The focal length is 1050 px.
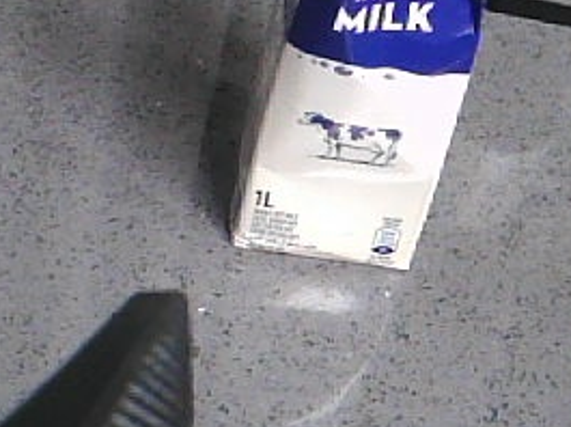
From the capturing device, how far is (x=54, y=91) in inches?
19.15

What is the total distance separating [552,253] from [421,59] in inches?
5.82

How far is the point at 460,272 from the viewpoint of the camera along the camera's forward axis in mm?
451

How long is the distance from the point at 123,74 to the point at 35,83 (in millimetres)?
39

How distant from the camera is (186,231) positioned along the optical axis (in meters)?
0.439

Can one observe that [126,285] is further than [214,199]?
No

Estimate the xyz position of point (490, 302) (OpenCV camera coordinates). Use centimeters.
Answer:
(8.5, 3.8, 44.3)

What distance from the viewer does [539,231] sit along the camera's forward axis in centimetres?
47.8

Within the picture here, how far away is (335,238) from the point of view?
16.88 inches

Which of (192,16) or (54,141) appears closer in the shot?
(54,141)

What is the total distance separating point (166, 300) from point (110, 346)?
0.011m

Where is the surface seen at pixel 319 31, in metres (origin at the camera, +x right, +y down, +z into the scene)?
(0.011, -0.061, 0.352)

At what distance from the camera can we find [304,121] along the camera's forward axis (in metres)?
0.383

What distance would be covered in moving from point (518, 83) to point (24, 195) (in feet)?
0.857

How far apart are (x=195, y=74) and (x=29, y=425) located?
1.400 feet

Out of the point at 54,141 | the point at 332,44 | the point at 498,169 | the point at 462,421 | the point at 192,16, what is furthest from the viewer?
the point at 192,16

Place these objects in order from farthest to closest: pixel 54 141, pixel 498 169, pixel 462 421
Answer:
1. pixel 498 169
2. pixel 54 141
3. pixel 462 421

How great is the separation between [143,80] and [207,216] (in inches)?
3.54

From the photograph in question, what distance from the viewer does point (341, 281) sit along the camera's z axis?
435mm

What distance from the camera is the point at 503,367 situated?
421 mm

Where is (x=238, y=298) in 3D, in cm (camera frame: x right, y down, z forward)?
(-1.8, 3.2, 42.1)

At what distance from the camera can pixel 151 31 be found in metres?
0.528

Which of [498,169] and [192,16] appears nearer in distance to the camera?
[498,169]
